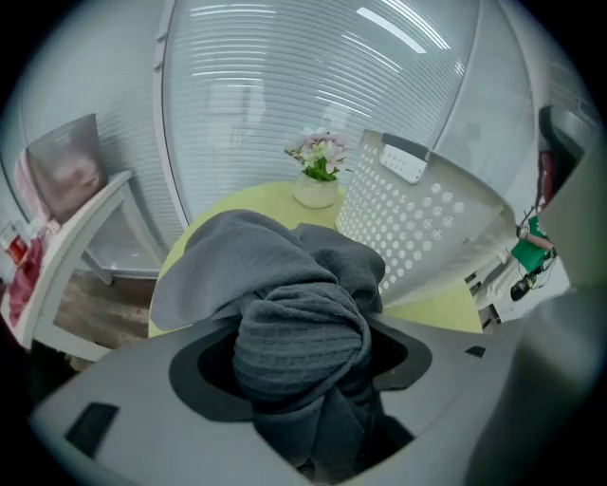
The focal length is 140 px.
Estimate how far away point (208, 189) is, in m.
0.475
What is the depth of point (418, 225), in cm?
13.4
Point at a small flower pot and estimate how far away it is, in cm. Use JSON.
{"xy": [313, 193], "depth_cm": 34.7}
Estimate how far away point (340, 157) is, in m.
0.274
